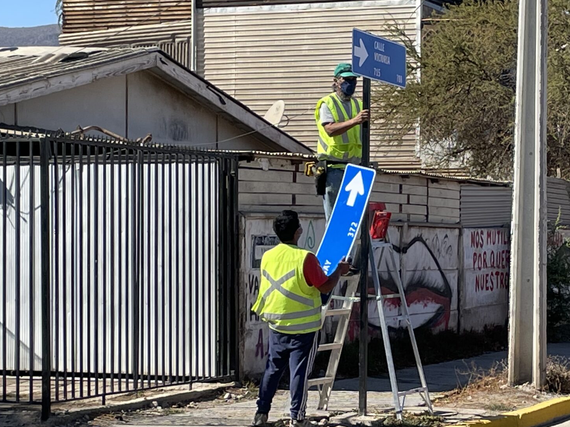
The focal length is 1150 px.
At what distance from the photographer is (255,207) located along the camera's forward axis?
1260 centimetres

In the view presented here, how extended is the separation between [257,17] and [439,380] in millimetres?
17030

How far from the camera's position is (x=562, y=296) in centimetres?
1801

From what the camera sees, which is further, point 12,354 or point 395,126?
point 395,126

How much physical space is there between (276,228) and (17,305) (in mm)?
3197

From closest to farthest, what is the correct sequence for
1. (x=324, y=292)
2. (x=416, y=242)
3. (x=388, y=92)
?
1. (x=324, y=292)
2. (x=416, y=242)
3. (x=388, y=92)

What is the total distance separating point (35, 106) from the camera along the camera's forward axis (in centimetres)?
1484

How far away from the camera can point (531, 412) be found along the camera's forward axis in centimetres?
1069

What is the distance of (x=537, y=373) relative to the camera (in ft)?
38.4

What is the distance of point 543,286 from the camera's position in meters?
11.8

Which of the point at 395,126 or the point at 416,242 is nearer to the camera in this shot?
the point at 416,242

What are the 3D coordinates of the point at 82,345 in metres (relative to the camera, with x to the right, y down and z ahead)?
(-1.90, 1.24, 10.86)

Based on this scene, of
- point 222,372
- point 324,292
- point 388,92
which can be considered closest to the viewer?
point 324,292

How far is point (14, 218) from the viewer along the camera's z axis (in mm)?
12403

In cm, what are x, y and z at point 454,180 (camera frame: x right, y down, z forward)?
(247, -49, 1666)

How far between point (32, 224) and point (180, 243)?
1.50m

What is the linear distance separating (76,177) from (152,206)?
105cm

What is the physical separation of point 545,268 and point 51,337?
509cm

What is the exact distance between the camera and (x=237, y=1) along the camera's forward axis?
93.9 ft

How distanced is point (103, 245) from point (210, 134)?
7.66 metres

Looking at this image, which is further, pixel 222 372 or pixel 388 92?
pixel 388 92

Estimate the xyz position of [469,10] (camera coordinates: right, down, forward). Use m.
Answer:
(3.88, -4.27, 24.11)

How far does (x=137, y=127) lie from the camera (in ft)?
55.8
